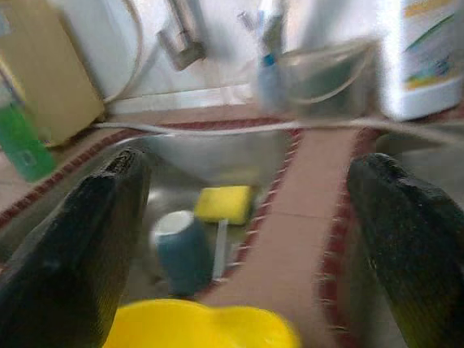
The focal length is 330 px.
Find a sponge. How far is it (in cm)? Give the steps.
Position in the image: (218, 203)
Opposite edges: (196, 205), (249, 205)
Apparent span = 249 - 196 = 53 px
Actual span ~ 9.8 cm
Distance = focal length * actual span / apparent span = 330 * 9.8 / 53 = 61.0 cm
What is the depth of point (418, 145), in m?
0.38
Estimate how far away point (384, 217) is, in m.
0.08
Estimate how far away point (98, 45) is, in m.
0.69
